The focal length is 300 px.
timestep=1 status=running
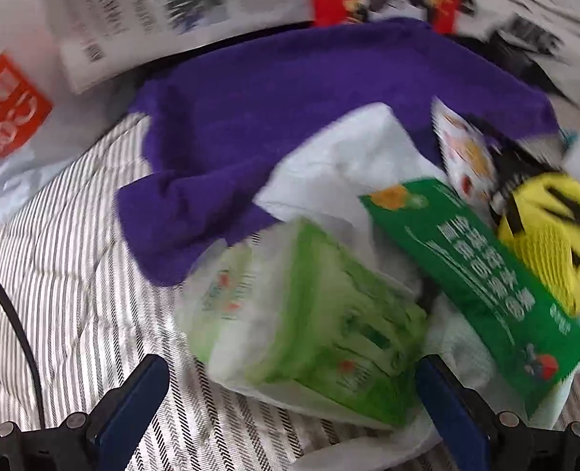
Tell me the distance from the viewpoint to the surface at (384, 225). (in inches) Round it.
5 inches
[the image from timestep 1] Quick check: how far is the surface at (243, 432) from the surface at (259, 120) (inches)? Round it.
8 inches
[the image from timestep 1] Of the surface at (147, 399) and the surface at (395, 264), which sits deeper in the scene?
the surface at (395, 264)
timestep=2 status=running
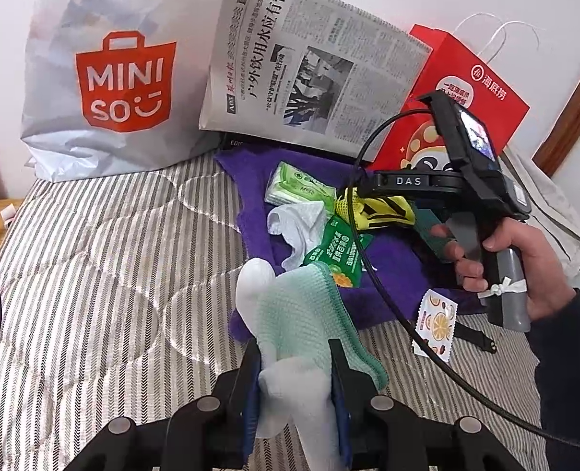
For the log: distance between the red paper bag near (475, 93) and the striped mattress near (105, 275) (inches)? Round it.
20 inches
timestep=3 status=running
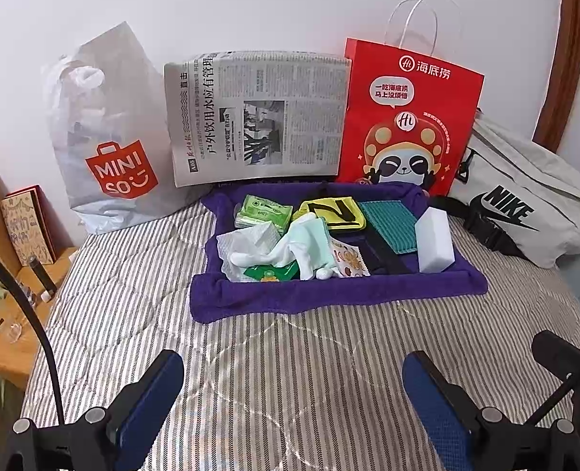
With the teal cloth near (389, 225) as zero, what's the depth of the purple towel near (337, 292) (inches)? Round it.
-4 inches
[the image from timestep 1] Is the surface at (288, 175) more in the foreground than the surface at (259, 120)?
yes
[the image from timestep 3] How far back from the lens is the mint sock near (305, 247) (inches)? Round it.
13 inches
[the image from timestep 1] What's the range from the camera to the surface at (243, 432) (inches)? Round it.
4 inches
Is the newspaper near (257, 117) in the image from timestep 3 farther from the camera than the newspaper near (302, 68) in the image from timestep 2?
yes
